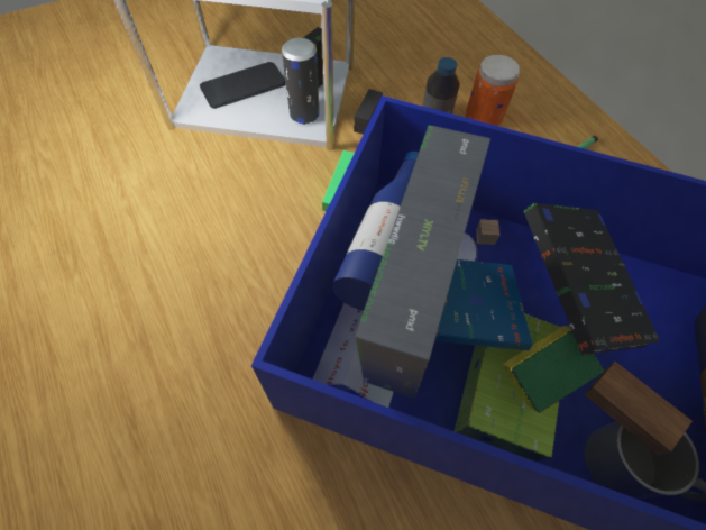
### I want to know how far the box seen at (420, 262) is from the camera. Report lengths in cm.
Approx. 37 cm

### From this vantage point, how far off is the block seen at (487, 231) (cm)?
Approx. 70 cm

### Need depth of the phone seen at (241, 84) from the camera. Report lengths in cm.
Approx. 86 cm

